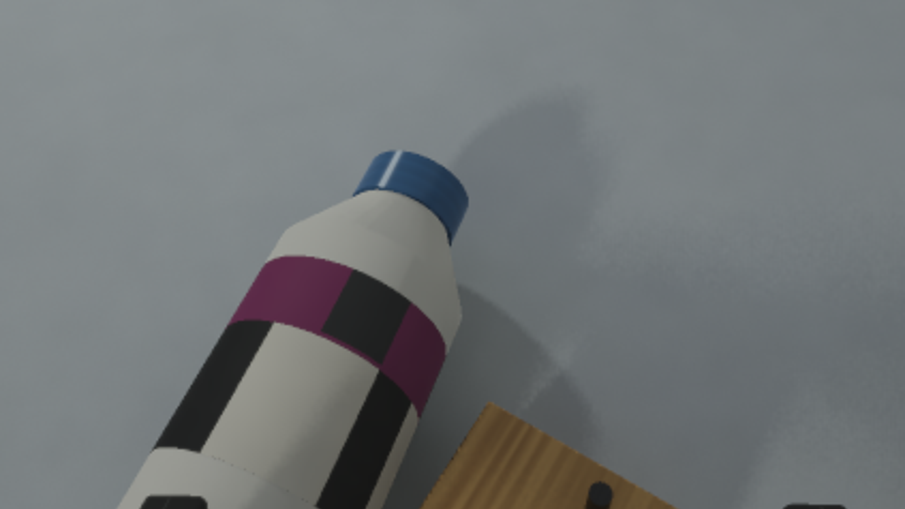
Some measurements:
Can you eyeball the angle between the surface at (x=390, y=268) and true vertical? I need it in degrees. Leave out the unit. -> 65
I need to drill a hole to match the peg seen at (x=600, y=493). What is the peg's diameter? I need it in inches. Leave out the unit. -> 0.2
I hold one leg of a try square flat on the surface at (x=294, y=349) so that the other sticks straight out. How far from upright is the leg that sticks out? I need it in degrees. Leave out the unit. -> 1
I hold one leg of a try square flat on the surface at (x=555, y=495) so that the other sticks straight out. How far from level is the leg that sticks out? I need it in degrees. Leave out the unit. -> 90
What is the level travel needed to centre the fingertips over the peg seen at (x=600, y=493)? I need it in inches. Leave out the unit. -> 1.1
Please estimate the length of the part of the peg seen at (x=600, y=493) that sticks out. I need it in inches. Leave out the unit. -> 0.4
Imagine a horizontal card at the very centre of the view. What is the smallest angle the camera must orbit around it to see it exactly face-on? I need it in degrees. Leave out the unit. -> 33
